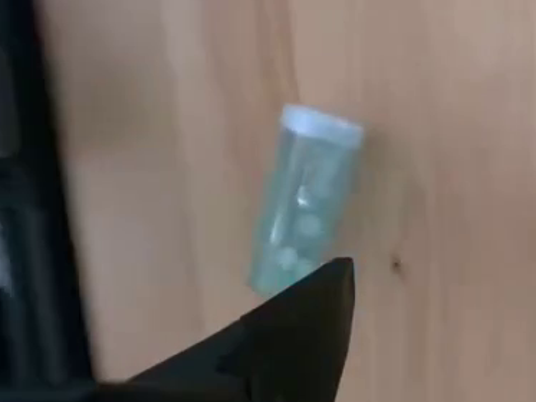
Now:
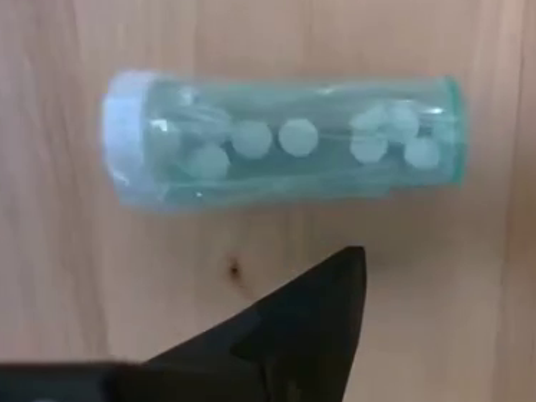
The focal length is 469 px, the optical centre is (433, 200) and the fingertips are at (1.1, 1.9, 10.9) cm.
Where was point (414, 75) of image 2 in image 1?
[498, 128]
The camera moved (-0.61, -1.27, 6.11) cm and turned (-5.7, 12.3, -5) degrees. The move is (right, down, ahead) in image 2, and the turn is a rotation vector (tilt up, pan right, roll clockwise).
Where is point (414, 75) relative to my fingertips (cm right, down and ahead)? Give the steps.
Same point in image 1: (498, 128)
Lens distortion: small, but the shift is too small to rely on once the turn is undone
Depth by eye ≈ 10.4 cm
Right of the camera = (x - centre x) × depth / focal length = (414 - 433) × 10.4 / 469 = -0.4 cm
Down from the camera = (y - centre y) × depth / focal length = (75 - 200) × 10.4 / 469 = -2.8 cm
From the fingertips = (right, down, depth) - fingertips = (-0.4, -2.8, 10.4) - (1.1, 1.9, 10.9) = (-1.5, -4.7, -0.5) cm
If I closed now, would that point be between the fingertips? no
